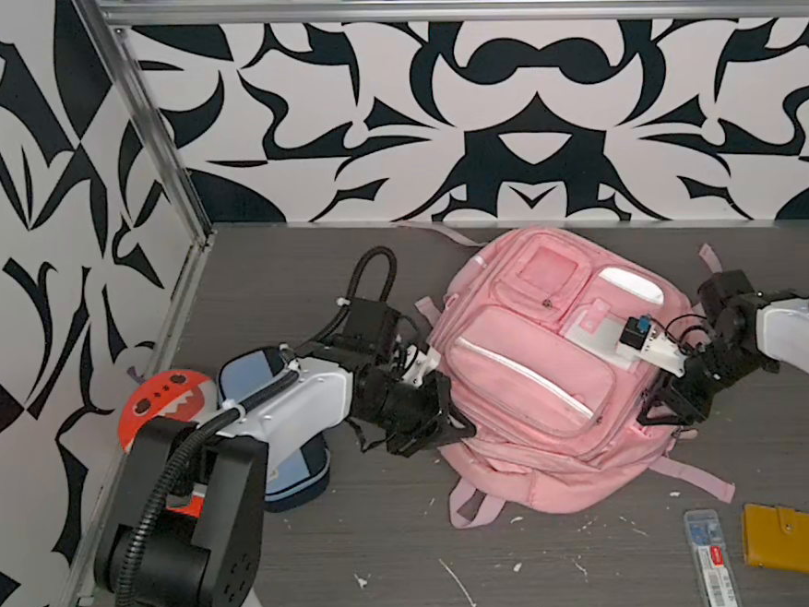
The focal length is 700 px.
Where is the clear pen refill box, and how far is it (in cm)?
(704, 527), 88.3 cm
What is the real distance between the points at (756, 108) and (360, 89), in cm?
63.1
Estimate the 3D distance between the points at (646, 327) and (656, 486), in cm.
22.0
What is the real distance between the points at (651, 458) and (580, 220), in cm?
50.2
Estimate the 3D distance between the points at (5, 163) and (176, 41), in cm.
32.3
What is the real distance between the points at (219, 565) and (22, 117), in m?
0.648
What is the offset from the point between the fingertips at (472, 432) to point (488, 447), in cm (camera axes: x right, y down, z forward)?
2.1, 1.5, -2.4
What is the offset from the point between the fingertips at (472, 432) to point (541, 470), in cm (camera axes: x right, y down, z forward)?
8.8, 4.5, -1.6
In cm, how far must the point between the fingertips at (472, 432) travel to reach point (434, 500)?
11.0
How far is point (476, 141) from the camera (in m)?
1.165
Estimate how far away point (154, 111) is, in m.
1.094
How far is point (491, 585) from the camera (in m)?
0.853
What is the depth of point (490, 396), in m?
0.904
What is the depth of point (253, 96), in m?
1.084
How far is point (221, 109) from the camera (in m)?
1.107
